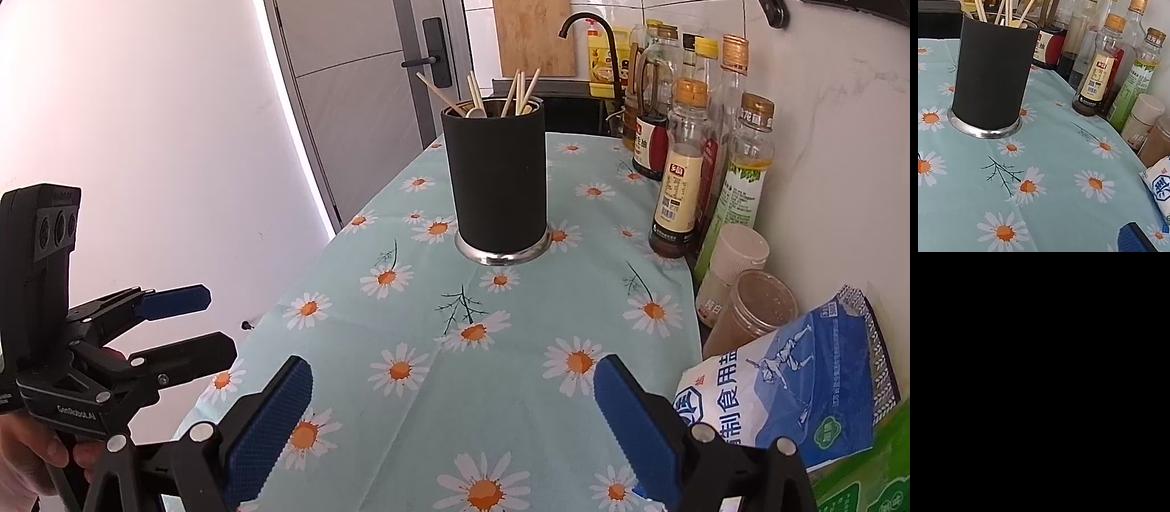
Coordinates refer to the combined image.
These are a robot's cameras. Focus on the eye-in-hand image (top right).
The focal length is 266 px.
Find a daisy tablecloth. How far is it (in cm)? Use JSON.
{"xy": [970, 209], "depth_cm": 28.7}
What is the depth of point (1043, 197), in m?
0.32
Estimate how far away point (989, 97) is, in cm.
35.7
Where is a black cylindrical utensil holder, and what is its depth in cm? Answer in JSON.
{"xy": [990, 76], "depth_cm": 33.6}
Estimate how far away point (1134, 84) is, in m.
0.43
